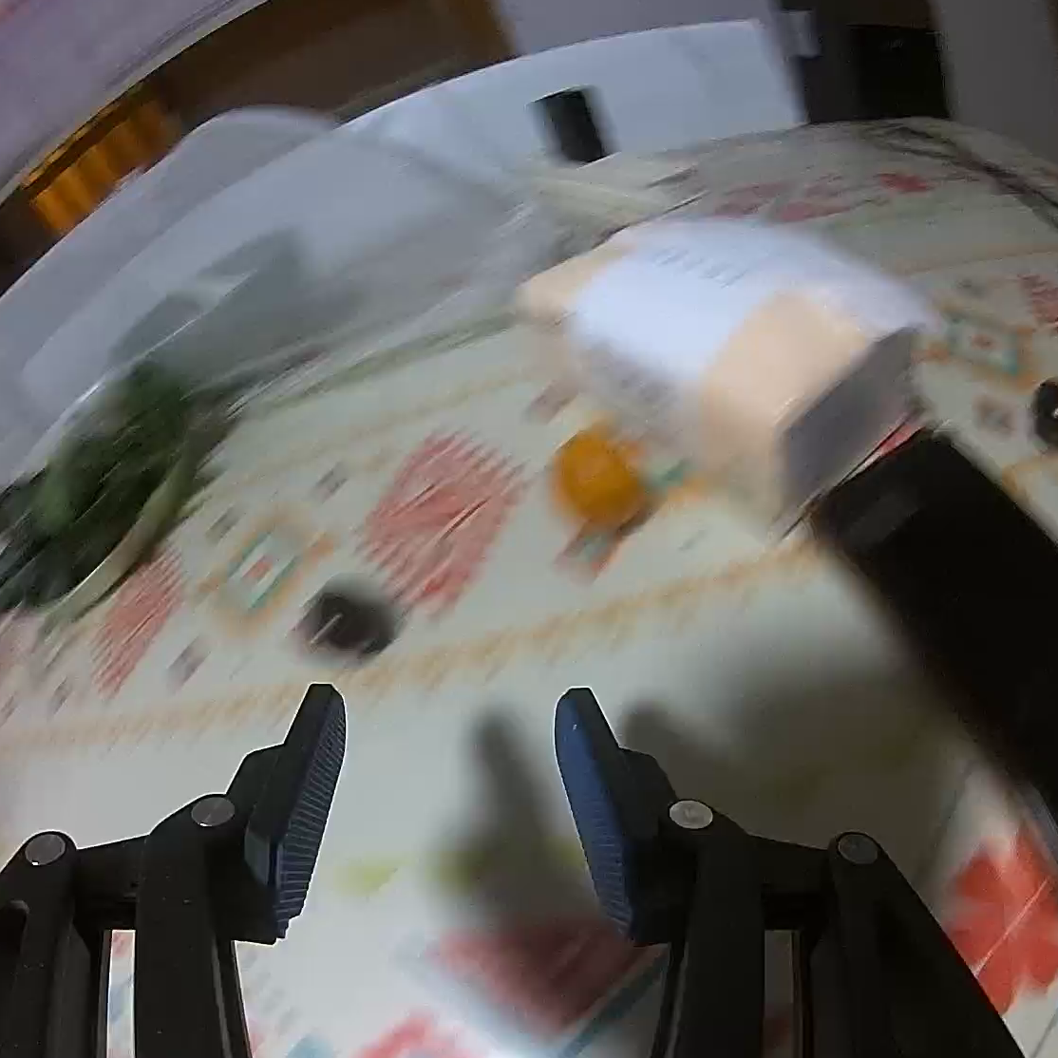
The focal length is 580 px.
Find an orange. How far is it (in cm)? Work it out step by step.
Position in the image: (599, 487)
Edge pixels: (568, 440), (625, 526)
Size in pixels = √((625 - 568)² + (526 - 440)²) = 103 px
Real size ≈ 3.4 cm
Distance from the camera = focal length × real size / size in pixels = 580 × 3.4 / 103 = 19.1 cm
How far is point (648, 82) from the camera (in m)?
0.56
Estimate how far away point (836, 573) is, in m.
0.15
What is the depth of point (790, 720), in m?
0.13
